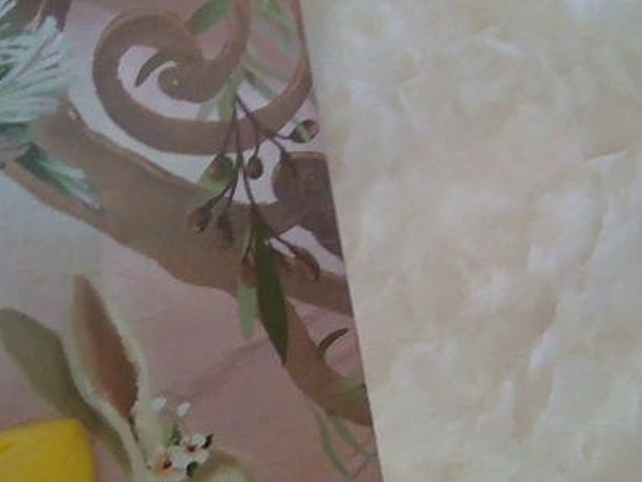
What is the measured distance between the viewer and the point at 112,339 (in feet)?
0.344

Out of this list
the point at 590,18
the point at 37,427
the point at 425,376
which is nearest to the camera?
the point at 37,427

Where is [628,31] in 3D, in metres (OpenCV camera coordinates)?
(0.133, -0.091, 0.258)

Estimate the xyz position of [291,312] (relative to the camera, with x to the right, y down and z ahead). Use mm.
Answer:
(-5, 13, 113)

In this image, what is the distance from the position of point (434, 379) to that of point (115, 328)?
13.0cm

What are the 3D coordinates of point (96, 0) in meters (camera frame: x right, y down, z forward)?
(-0.040, -0.043, 0.113)

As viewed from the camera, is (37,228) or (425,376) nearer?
(37,228)

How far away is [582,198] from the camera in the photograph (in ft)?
0.778

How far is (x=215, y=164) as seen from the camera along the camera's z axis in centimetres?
11.4

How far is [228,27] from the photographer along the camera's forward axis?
0.390ft

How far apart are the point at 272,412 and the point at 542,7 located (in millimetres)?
211

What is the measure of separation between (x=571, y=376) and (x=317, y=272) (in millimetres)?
149

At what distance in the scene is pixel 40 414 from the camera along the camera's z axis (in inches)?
3.96

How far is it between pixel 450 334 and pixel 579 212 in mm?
74

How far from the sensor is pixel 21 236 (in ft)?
0.341

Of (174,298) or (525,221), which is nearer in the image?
(174,298)

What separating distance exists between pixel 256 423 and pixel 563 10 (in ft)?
0.724

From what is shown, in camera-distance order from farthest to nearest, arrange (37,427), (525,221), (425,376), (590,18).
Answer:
(590,18) → (525,221) → (425,376) → (37,427)

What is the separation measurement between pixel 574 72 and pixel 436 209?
0.089m

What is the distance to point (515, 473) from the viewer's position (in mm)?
211

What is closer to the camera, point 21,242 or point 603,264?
point 21,242

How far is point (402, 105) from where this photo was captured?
8.76 inches

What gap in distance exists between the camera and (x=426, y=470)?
20.3 cm
